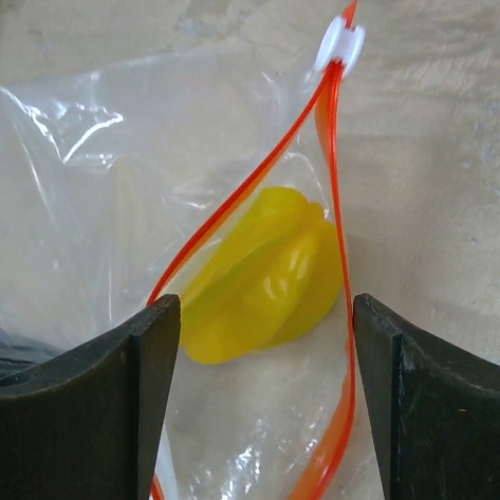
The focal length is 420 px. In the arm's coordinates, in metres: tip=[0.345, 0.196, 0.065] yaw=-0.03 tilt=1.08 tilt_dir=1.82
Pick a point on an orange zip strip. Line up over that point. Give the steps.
Orange zip strip: pixel (329, 454)
Where the gripper would land: (281, 303)
Offset right in the picture ≈ 0.004 m
Offset up in the picture ≈ -0.068 m
Picture right, in the arm's axes = (cos(yaw), sin(yaw)) = (cos(-0.03), sin(-0.03)) = (1.000, -0.030)
Picture up, in the arm's axes = (-sin(yaw), cos(yaw)) = (0.030, 1.000)
Move = offset right × picture right + offset up × picture up = 0.004 × (1.000, -0.030) + (-0.068) × (0.030, 1.000) = (0.002, -0.068) m
Goal = tip + move = (0.345, 0.196) + (0.002, -0.068) = (0.347, 0.128) m
Distance to move = √(0.002² + (-0.068)²) = 0.068 m
Lined up already (within 0.02 m)? 0.068 ≥ 0.02, so no
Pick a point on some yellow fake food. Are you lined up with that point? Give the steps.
Yellow fake food: pixel (270, 282)
Where the gripper would land: (281, 303)
Offset right in the picture ≈ -0.004 m
Offset up in the picture ≈ 0.008 m
Picture right, in the arm's axes = (cos(yaw), sin(yaw)) = (cos(-0.03), sin(-0.03)) = (1.000, -0.030)
Picture up, in the arm's axes = (-sin(yaw), cos(yaw)) = (0.030, 1.000)
Move = offset right × picture right + offset up × picture up = -0.004 × (1.000, -0.030) + 0.008 × (0.030, 1.000) = (-0.004, 0.008) m
Goal = tip + move = (0.345, 0.196) + (-0.004, 0.008) = (0.341, 0.204) m
Distance to move = √((-0.004)² + 0.008²) = 0.009 m
Lined up (within 0.02 m)? 0.009 < 0.02, so yes
